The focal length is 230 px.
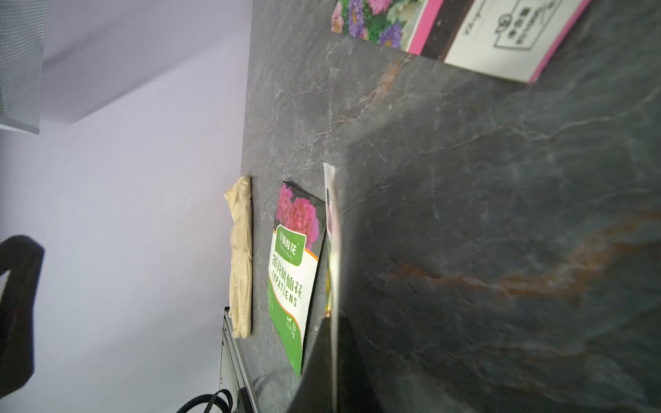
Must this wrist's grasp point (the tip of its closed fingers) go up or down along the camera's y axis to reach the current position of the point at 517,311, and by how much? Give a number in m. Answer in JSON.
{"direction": "up", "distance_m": 0.017}

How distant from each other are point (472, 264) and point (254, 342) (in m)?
0.336

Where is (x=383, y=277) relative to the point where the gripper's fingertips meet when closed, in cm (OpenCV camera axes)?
(2.8, -1.2, 3.1)

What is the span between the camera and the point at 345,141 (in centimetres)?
16.2

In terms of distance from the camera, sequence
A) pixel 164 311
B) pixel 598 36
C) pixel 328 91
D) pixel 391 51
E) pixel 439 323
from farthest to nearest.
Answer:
pixel 164 311 → pixel 328 91 → pixel 391 51 → pixel 439 323 → pixel 598 36

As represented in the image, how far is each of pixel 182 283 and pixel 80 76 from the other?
15.77 inches

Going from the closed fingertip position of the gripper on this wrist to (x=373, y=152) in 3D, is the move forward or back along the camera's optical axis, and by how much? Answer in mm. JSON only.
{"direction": "forward", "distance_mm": 42}

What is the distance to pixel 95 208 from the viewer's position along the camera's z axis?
0.432m

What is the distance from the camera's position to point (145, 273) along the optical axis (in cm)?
47.5

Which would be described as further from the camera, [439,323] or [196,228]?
[196,228]

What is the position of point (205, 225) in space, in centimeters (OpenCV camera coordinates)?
(-27.9, 4.9, 51.3)

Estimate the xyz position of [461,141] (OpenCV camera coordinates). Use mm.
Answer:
(53, -23, 94)

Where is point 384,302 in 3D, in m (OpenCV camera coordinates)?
(0.028, 0.051, 0.125)

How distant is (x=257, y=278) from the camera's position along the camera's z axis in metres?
0.335

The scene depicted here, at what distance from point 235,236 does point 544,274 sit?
399 mm

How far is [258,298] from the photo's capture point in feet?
1.068

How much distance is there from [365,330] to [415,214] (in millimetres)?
72

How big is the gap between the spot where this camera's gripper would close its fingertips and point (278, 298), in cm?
16.7

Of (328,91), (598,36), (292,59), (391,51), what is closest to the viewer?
(598,36)

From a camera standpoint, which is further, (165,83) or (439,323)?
(165,83)

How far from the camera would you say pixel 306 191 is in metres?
0.208

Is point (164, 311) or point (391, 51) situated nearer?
point (391, 51)

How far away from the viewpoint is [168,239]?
19.15 inches

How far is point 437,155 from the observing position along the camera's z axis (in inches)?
4.04

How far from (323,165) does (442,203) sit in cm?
10.4

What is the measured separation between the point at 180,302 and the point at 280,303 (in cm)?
40.2

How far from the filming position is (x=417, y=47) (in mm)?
114
